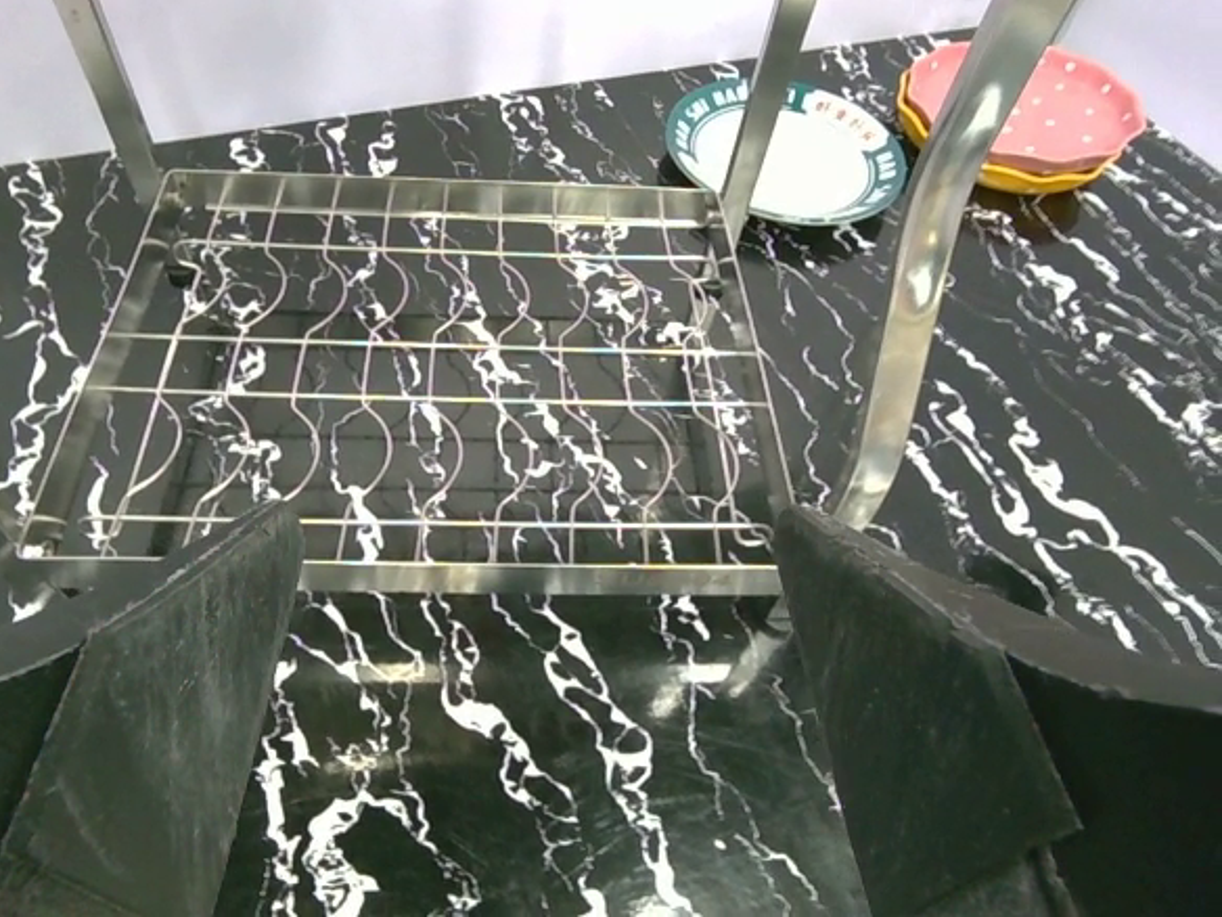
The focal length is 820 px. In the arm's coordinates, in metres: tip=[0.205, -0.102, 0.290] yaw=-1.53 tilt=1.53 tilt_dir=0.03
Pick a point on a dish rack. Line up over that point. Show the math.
Dish rack: pixel (499, 388)
Going straight down, the gripper lands at: (508, 843)
Offset right in the picture ≈ -0.017 m
Offset up in the picture ≈ 0.268 m
Picture right, in the arm's axes = (cos(yaw), sin(yaw)) = (cos(-1.53), sin(-1.53)) = (0.041, -0.999)
Picture up, in the arm's axes = (-sin(yaw), cos(yaw)) = (0.999, 0.041)
Move = offset right × picture right + offset up × picture up = -0.017 × (0.041, -0.999) + 0.268 × (0.999, 0.041) = (0.267, 0.028) m
Target = tip + move = (0.205, -0.102) + (0.267, 0.028) = (0.472, -0.074) m
Distance to move = √(0.267² + 0.028²) = 0.268 m
Already lined up (within 0.02 m)? 0.268 ≥ 0.02, so no
